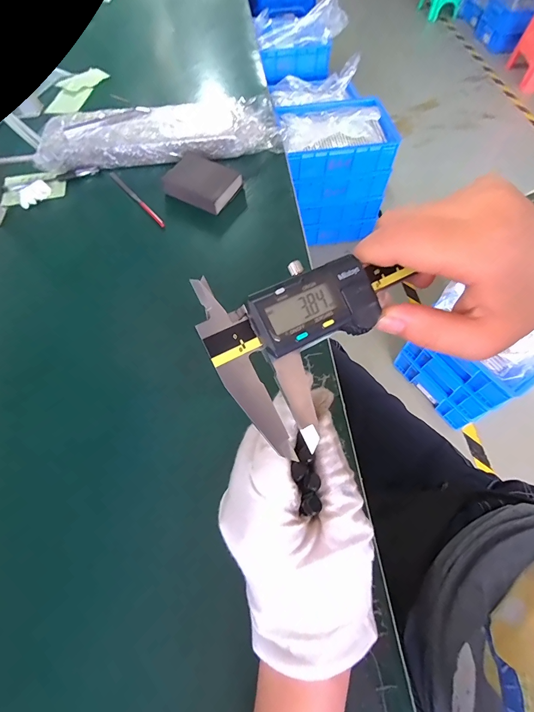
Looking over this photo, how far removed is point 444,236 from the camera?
144 mm

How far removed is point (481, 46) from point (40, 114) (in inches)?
98.88

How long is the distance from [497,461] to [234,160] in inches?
41.58

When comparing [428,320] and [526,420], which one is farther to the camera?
[526,420]

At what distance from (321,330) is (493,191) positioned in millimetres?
96

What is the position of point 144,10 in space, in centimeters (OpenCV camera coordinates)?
(-49.6, -140.2, 137.0)

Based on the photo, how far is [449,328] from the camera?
0.522ft

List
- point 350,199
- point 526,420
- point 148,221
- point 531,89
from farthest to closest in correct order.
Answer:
point 531,89, point 350,199, point 526,420, point 148,221

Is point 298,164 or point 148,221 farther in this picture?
point 298,164

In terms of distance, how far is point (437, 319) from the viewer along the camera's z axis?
0.160m

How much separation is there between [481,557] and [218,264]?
1.466ft

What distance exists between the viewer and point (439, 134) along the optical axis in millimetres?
1693

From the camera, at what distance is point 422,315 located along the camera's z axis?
16.0cm

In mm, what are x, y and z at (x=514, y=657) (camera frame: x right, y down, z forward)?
(136, 165, 185)

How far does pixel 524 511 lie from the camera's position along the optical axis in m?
0.334

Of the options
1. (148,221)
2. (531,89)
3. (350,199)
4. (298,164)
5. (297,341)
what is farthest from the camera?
(531,89)

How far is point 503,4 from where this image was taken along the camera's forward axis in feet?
6.037

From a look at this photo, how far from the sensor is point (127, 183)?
20.40 inches

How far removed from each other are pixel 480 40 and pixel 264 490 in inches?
113.42

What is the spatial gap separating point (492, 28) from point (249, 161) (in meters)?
2.436

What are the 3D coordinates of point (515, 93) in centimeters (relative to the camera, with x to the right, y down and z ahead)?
(139.4, -147.4, 189.9)

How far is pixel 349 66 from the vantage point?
128.9 centimetres

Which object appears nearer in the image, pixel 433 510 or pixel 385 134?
pixel 433 510
